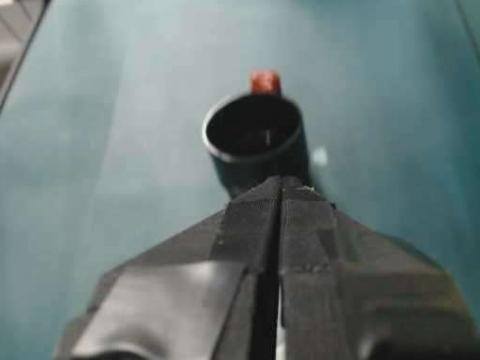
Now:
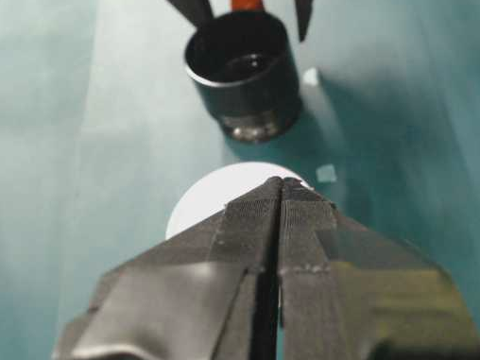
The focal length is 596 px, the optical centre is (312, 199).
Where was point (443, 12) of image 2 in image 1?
[445, 104]
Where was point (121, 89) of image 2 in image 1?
[137, 154]
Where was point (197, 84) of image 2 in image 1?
[211, 155]
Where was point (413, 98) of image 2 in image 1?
[414, 181]
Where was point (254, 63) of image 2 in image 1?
[268, 141]
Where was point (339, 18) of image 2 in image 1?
[348, 103]
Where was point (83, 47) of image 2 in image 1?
[103, 113]
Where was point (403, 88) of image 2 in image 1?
[406, 171]
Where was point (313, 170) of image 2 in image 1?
hidden
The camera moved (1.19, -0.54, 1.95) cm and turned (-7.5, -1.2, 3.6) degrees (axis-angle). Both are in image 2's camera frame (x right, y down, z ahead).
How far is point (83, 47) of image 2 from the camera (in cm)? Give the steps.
In image 1: (103, 113)
Lens distortion: small
Without the rotation = (103, 113) rotated by (7.5, 1.2, -3.6) degrees = (104, 46)
Shift in x = 104 - 83 = 21 px
Pixels from centre = 104 - 312 = -208 px
Depth = (focal length × move right - pixels from centre × move ahead) / shift = (596 × 1.19 - (-208) × 1.95) / 21 = (709.24 - (-405.6)) / 21 = 1114.84 / 21 = 53.1 cm
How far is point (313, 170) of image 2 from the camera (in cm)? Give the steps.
In image 1: hidden, so can't triangulate
Depth by eye ≈ 40.6 cm
